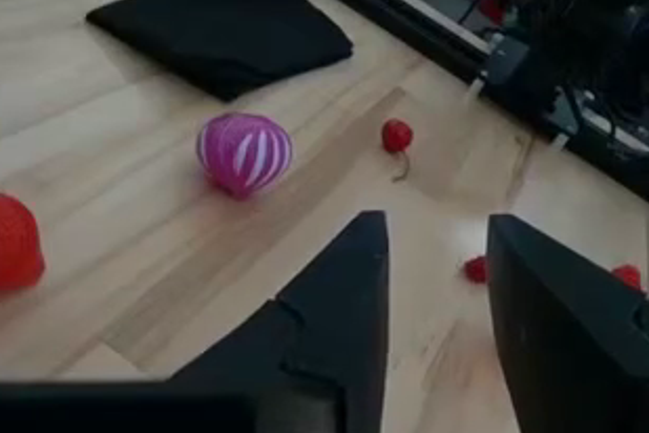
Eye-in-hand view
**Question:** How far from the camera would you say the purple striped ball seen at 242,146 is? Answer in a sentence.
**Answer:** It's 14.9 inches away.

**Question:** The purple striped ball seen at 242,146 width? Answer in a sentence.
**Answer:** I'd put it at 1.9 inches.

